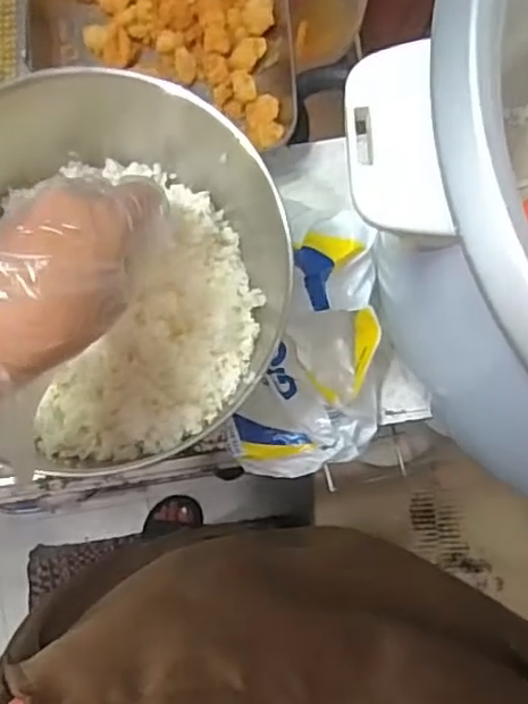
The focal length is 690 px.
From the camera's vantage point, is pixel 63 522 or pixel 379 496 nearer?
pixel 379 496

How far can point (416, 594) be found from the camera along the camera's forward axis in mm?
333

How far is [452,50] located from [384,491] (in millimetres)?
707

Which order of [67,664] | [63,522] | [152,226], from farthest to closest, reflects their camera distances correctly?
[63,522]
[152,226]
[67,664]

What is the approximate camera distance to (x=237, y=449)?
52.4 cm

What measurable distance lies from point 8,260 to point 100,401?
0.161 meters

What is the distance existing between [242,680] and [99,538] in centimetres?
110.6

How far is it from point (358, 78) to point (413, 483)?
68.9 centimetres

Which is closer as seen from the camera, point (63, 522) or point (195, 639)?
point (195, 639)

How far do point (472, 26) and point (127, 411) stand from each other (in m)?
0.275

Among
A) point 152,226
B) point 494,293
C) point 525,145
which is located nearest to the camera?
point 494,293

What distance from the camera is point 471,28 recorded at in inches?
11.85

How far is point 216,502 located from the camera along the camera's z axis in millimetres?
1277

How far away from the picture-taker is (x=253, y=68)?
0.574 m

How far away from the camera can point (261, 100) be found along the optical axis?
1.857 feet

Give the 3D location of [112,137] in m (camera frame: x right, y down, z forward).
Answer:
(-0.105, -0.144, 0.479)

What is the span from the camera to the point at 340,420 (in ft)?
1.622

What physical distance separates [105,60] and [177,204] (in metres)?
0.191

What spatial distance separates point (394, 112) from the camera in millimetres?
334

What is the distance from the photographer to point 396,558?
1.184 feet

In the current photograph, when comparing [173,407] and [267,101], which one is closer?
[173,407]

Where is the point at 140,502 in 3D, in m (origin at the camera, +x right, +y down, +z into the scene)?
(-0.243, 0.297, 1.300)

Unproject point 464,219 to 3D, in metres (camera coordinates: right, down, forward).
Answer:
(0.080, -0.052, 0.294)
